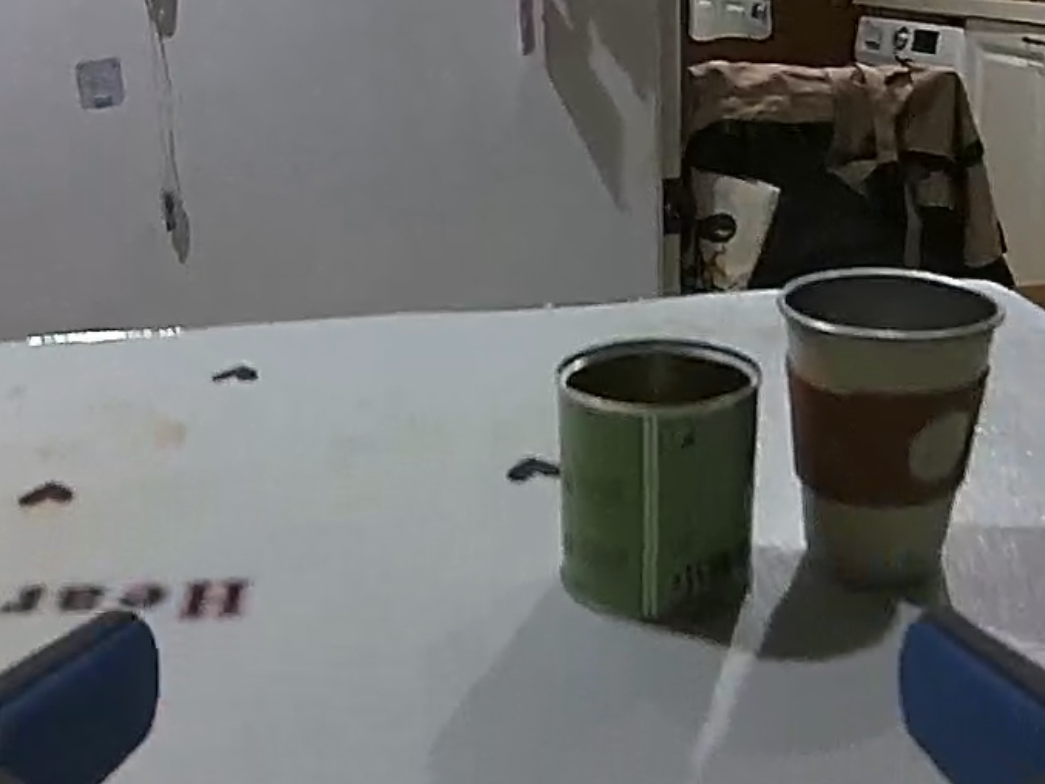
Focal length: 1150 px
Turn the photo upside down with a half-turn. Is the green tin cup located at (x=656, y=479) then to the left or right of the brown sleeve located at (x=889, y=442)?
right
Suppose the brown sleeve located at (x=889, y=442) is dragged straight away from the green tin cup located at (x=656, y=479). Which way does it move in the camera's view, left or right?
right
